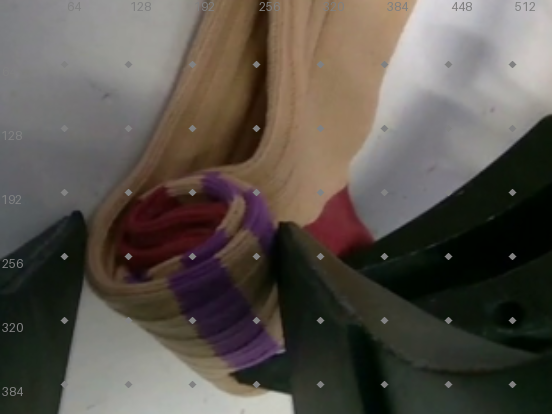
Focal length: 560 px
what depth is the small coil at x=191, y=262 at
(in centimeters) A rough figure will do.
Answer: 14
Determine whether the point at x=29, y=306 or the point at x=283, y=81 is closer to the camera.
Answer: point at x=29, y=306
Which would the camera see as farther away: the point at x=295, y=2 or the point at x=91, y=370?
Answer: point at x=91, y=370
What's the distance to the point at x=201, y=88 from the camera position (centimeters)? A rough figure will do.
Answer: 15
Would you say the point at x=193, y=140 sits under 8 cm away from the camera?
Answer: No.
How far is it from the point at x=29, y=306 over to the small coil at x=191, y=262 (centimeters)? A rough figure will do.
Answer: 5
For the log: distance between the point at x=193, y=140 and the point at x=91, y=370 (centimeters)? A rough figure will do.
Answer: 8
